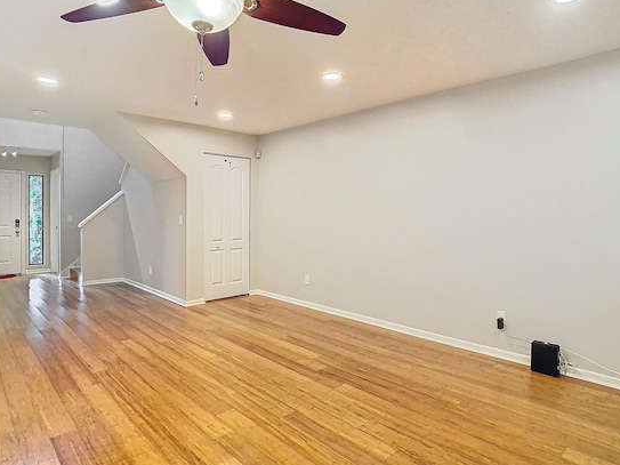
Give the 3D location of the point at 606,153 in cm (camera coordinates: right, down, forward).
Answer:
(223, -59, 281)

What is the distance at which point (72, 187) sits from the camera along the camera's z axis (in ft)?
25.2

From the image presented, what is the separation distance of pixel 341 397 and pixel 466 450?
34.4 inches

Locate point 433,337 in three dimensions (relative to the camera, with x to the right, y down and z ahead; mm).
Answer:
(1248, 1060, 3850)

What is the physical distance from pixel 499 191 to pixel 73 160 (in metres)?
7.80

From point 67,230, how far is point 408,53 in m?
7.55

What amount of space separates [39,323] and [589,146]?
18.9ft

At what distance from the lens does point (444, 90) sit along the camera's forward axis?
145 inches

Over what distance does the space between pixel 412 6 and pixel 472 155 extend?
5.75 feet

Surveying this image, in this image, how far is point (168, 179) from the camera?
5.60m

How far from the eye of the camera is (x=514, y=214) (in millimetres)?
3286

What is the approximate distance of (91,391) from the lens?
9.17 ft

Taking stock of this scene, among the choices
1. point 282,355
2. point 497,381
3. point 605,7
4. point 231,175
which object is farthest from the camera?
point 231,175

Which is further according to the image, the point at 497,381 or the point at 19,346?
the point at 19,346

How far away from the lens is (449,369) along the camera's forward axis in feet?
10.4

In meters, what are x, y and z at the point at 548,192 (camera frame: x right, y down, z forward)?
(1.96, -0.33, 3.09)

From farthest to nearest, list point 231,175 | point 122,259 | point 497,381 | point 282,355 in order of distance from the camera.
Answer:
point 122,259, point 231,175, point 282,355, point 497,381

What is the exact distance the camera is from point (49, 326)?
4.37 m

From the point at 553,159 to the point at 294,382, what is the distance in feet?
8.94

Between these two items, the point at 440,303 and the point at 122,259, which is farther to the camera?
the point at 122,259

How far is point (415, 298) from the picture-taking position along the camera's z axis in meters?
4.01

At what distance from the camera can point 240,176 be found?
582 cm

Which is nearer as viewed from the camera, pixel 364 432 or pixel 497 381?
pixel 364 432
